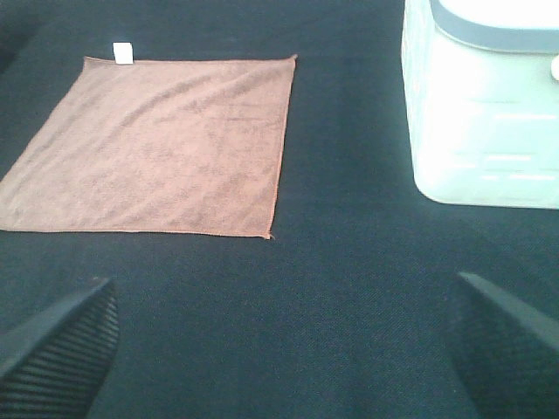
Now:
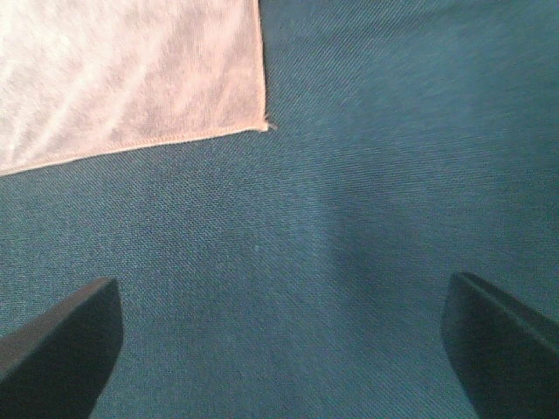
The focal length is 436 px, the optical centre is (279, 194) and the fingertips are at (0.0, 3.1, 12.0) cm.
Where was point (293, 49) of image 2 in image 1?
[292, 203]
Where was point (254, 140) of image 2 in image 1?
[260, 242]
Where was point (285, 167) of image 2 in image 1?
[274, 260]
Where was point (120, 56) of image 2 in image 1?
[190, 185]
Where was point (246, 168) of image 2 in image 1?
[250, 257]
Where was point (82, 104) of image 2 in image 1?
[157, 203]
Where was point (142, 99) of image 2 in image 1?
[198, 208]
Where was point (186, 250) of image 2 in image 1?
[198, 297]
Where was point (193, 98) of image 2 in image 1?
[228, 214]
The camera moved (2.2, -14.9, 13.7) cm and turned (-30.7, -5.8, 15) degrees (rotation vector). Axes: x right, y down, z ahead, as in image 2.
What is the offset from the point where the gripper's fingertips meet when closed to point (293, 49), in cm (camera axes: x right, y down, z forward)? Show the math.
Same point in image 1: (292, 203)
Lens distortion: small
Without the rotation = (292, 203) rotated by (30.7, 5.8, -15) degrees = (310, -62)
Parallax in y = -62 − 49 = -111 px
Pixels from centre = -62 − 194 = -256 px
Depth = (focal length × move down − pixels from centre × move ahead) ÷ parallax = (436 × (-14.9) − (-256) × 13.7) ÷ (-111) = (-6496.4 − (-3507.2)) ÷ (-111) = -2989.2 ÷ (-111) = 26.9 cm
Right of the camera = (x − centre x) × depth ÷ focal length = (293 − 279) × 26.9 ÷ 436 = 0.9 cm
Down from the camera = (y − centre y) × depth ÷ focal length = (49 − 194) × 26.9 ÷ 436 = -8.9 cm
Offset = (right, down, depth) − fingertips = (0.9, -8.9, 26.9) − (0.0, 3.1, 12.0) = (0.9, -12.0, 14.9) cm
Between the fingers? no
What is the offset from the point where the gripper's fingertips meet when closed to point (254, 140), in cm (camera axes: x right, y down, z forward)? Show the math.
Same point in image 1: (260, 242)
Lens distortion: small
Without the rotation = (260, 242) rotated by (30.7, 5.8, -15) degrees = (286, -4)
Parallax in y = -4 − 140 = -144 px
Pixels from centre = -4 − 194 = -198 px
Depth = (focal length × move down − pixels from centre × move ahead) ÷ parallax = (436 × (-14.9) − (-198) × 13.7) ÷ (-144) = (-6496.4 − (-2712.6)) ÷ (-144) = -3783.8 ÷ (-144) = 26.3 cm
Right of the camera = (x − centre x) × depth ÷ focal length = (254 − 279) × 26.3 ÷ 436 = -1.5 cm
Down from the camera = (y − centre y) × depth ÷ focal length = (140 − 194) × 26.3 ÷ 436 = -3.3 cm
Offset = (right, down, depth) − fingertips = (-1.5, -3.3, 26.3) − (0.0, 3.1, 12.0) = (-1.5, -6.4, 14.3) cm
Between the fingers? no
